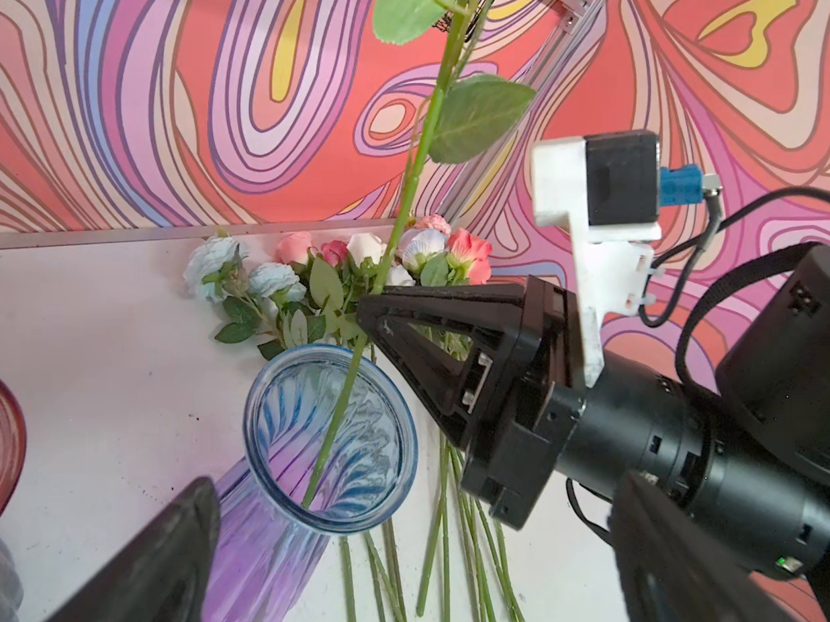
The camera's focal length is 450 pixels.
1. If this photo were mirrored left to right, would the vase at pixel [275, 535] end up on the left half?
no
2. After a vertical cut through the gripper's center, which piece, right or left, should I keep to get rid of the vase at pixel [275, 535]?
right
